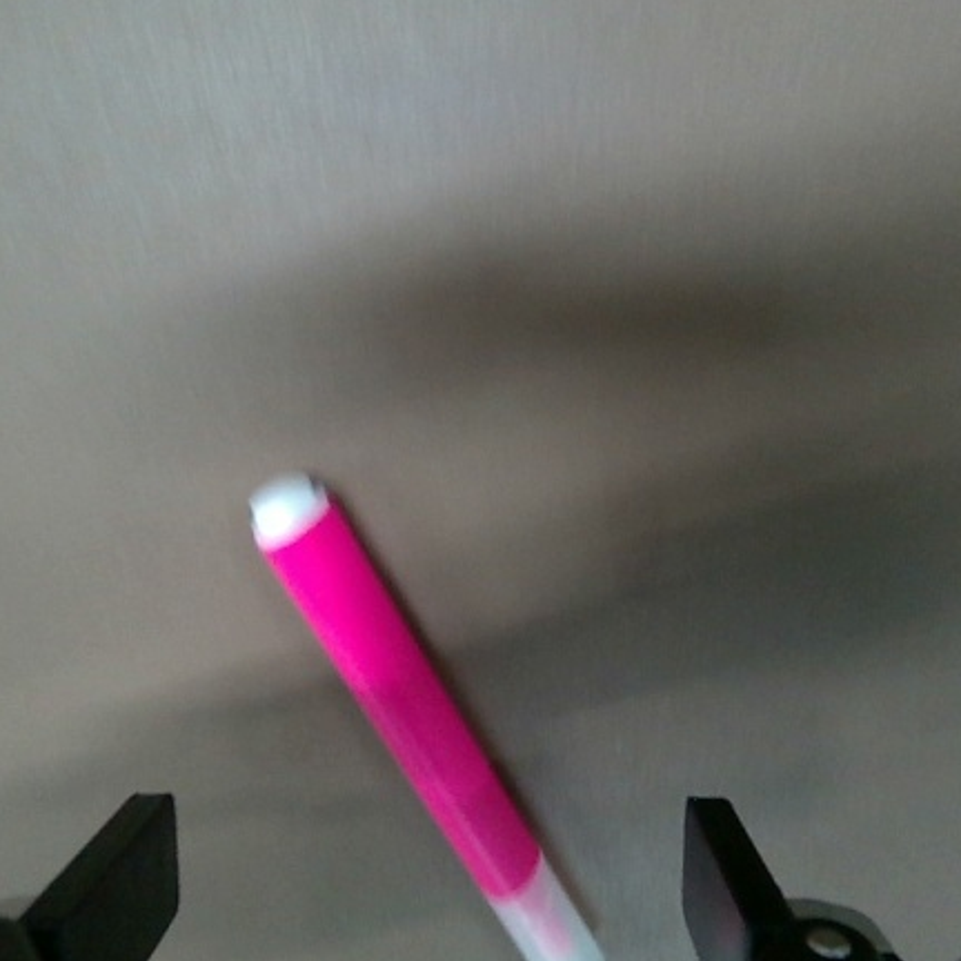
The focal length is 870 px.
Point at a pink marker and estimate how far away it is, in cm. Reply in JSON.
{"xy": [310, 546], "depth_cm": 16.0}
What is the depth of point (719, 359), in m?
0.157
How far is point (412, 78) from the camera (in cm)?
13.8
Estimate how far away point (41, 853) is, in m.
0.197
